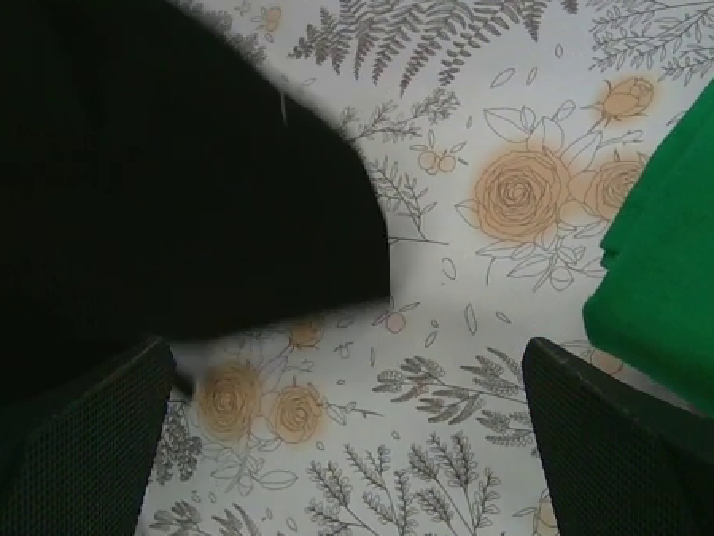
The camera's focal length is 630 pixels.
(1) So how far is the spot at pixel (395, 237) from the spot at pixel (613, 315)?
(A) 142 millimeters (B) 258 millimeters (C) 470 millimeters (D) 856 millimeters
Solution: A
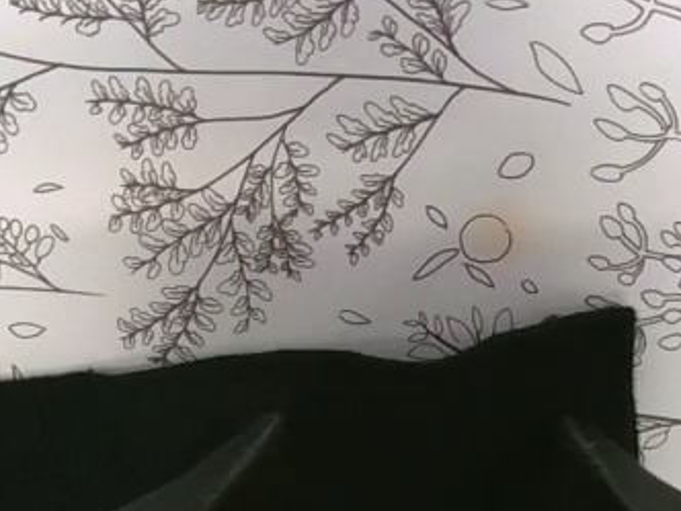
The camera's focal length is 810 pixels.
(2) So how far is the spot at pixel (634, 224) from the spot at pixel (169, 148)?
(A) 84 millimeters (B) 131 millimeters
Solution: A
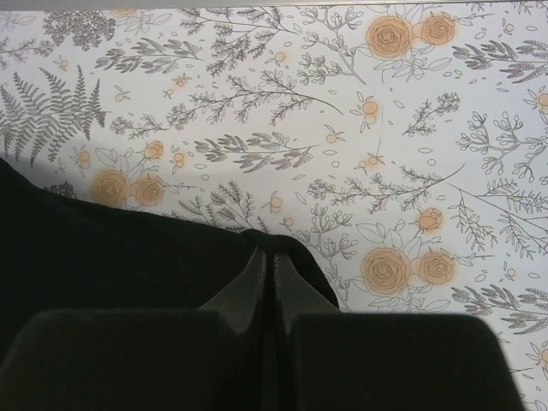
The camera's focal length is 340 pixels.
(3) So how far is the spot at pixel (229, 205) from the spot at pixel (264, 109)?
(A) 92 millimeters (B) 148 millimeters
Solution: A
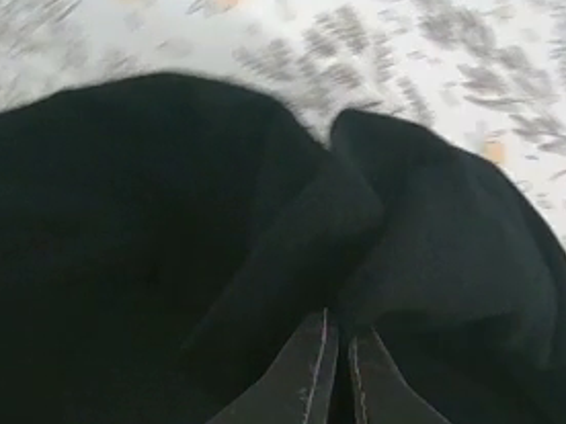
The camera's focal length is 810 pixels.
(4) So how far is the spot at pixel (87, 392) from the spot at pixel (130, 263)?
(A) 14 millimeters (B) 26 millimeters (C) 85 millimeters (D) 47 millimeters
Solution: D
